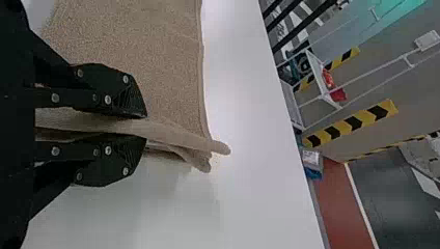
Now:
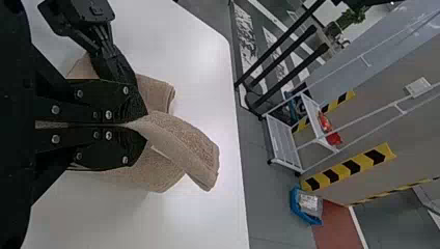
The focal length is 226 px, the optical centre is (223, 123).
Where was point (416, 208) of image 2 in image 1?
[401, 165]
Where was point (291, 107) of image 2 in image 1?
[292, 66]
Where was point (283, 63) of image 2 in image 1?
[283, 23]
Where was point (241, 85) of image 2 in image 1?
hidden
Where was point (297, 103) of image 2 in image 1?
[298, 62]
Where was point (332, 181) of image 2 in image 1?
[333, 137]
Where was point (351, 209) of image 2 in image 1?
[346, 165]
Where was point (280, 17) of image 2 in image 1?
out of view
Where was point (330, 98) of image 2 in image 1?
[333, 55]
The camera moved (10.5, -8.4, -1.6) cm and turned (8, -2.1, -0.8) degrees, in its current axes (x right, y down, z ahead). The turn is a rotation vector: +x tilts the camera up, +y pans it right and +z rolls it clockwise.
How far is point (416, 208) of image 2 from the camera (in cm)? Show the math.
Same point in image 1: (401, 165)
Lens distortion: small
Corrected for the turn = (401, 165) rotated by (-8, 2.1, 0.8) degrees = (421, 203)
Shift in x = 421 − 416 = 5 px, too small to triangulate
Depth by eye ≈ 433.1 cm
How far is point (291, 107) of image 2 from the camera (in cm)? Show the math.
Same point in image 1: (292, 66)
Lens distortion: small
Corrected for the turn = (292, 66) rotated by (-8, 2.1, 0.8) degrees = (300, 99)
Shift in x = 300 − 291 = 9 px, too small to triangulate
Depth by eye ≈ 257.8 cm
